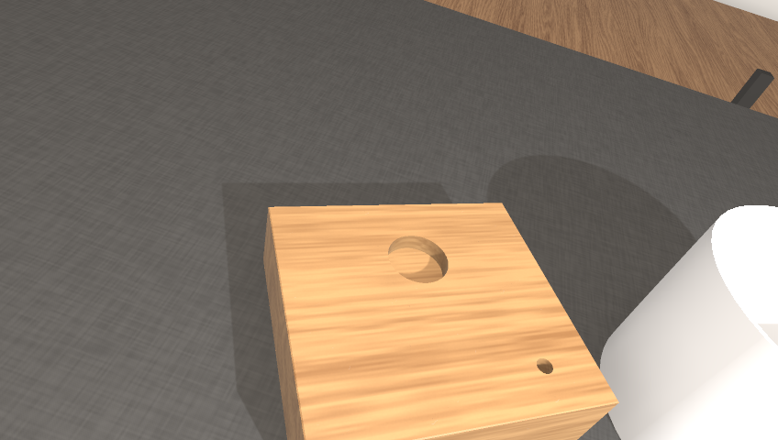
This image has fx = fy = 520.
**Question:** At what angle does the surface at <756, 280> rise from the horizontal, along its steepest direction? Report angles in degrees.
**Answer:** ~90°.

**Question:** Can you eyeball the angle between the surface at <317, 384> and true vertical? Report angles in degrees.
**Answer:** ~90°.

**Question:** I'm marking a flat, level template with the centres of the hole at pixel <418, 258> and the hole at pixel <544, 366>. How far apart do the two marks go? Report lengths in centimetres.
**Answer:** ~7.7 centimeters.

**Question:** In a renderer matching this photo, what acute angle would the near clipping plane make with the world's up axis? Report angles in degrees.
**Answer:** ~42°.

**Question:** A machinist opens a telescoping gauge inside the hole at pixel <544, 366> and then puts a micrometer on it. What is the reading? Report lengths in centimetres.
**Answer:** ~0.8 centimeters.

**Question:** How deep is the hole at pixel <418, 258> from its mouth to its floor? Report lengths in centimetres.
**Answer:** ~1.0 centimeters.

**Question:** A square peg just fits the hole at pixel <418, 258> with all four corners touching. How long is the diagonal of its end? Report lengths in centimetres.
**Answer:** ~3.1 centimeters.

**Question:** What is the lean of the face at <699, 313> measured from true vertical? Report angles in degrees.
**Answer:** ~0°.

